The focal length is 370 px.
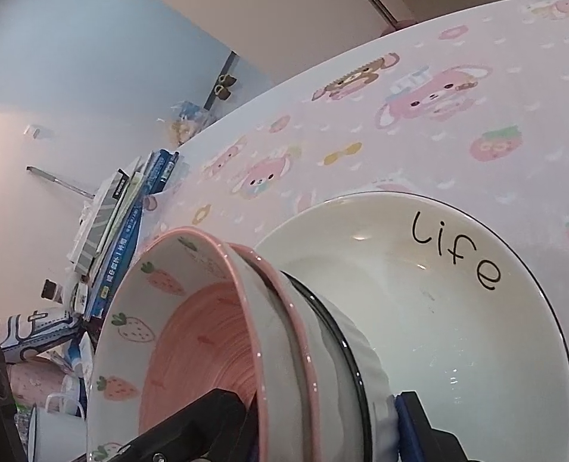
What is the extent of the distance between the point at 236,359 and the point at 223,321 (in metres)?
0.017

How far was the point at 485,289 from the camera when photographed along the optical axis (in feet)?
0.386

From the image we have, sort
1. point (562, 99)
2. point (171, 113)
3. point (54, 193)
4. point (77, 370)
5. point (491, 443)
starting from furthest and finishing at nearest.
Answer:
1. point (171, 113)
2. point (54, 193)
3. point (77, 370)
4. point (562, 99)
5. point (491, 443)

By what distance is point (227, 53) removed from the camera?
3.487m

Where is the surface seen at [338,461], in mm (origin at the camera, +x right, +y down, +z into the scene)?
(11, 49, 67)

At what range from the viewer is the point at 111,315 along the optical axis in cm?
13.6

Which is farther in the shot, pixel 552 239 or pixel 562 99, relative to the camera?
pixel 562 99

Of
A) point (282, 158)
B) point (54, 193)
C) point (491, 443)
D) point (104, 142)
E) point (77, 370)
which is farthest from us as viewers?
point (104, 142)

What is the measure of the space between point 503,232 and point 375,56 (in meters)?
0.243

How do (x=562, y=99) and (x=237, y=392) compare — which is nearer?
(x=237, y=392)

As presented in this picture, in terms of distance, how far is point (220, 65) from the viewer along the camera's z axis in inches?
132.62

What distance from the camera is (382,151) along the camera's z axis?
25.1 cm

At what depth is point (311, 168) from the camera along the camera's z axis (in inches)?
11.91

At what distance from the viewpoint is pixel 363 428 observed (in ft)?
0.257

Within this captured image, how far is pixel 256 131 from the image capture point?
415mm

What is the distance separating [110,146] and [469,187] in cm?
270.9

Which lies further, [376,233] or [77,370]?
[77,370]

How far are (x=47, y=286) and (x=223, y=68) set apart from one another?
325.5cm

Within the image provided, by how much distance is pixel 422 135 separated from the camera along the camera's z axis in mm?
232

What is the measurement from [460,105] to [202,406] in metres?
0.235

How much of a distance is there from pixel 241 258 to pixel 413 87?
9.38 inches

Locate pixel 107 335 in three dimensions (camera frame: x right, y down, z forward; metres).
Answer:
(-0.076, 0.040, 0.137)

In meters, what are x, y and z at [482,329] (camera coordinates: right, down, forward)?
(0.073, 0.035, 0.118)
